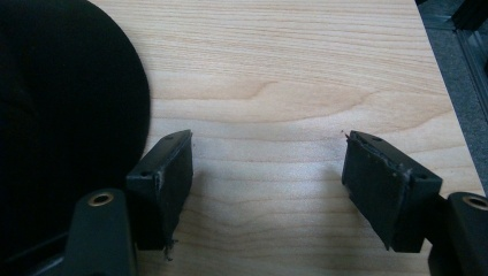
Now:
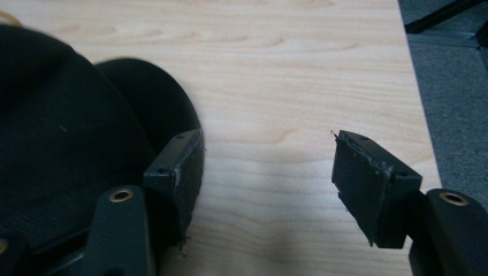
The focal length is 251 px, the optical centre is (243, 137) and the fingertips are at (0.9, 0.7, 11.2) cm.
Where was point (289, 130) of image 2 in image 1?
[267, 82]
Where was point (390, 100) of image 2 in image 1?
[394, 45]
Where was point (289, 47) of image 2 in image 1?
out of view
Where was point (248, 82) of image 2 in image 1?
[213, 27]
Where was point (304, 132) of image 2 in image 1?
[287, 84]
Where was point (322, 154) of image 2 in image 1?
[312, 109]
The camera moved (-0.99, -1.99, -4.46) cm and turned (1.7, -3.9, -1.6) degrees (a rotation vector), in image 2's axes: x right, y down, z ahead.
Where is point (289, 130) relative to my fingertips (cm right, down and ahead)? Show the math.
Same point in image 1: (267, 82)
Lens distortion: small
Without the rotation = (267, 82) rotated by (-1.7, 3.9, 1.6) degrees = (286, 90)
Parallax in y = 90 − 130 = -40 px
Pixels from centre = 90 − 137 = -47 px
Depth = (focal length × move down − pixels from centre × move ahead) ÷ parallax = (251 × (-1.99) − (-47) × (-4.46)) ÷ (-40) = (-499.49 − 209.62) ÷ (-40) = -709.11 ÷ (-40) = 17.7 cm
Right of the camera = (x − centre x) × depth ÷ focal length = (289 − 243) × 17.7 ÷ 251 = 3.2 cm
Down from the camera = (y − centre y) × depth ÷ focal length = (130 − 137) × 17.7 ÷ 251 = -0.5 cm
From the fingertips = (right, down, depth) − fingertips = (3.2, -0.5, 17.7) − (0.9, 0.7, 11.2) = (2.3, -1.2, 6.5) cm
If I closed now, would that point be between the fingertips? no
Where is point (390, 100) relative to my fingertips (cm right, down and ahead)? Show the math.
Same point in image 1: (394, 45)
Lens distortion: small
Without the rotation = (394, 45) rotated by (-1.7, 3.9, 1.6) degrees = (419, 54)
Parallax in y = 54 − 100 = -46 px
Pixels from centre = 54 − 137 = -83 px
Depth = (focal length × move down − pixels from centre × move ahead) ÷ parallax = (251 × (-1.99) − (-83) × (-4.46)) ÷ (-46) = (-499.49 − 370.18) ÷ (-46) = -869.67 ÷ (-46) = 18.9 cm
Right of the camera = (x − centre x) × depth ÷ focal length = (390 − 243) × 18.9 ÷ 251 = 11.1 cm
Down from the camera = (y − centre y) × depth ÷ focal length = (100 − 137) × 18.9 ÷ 251 = -2.8 cm
From the fingertips = (right, down, depth) − fingertips = (11.1, -2.8, 18.9) − (0.9, 0.7, 11.2) = (10.2, -3.5, 7.7) cm
If I closed now, would that point be between the fingertips? no
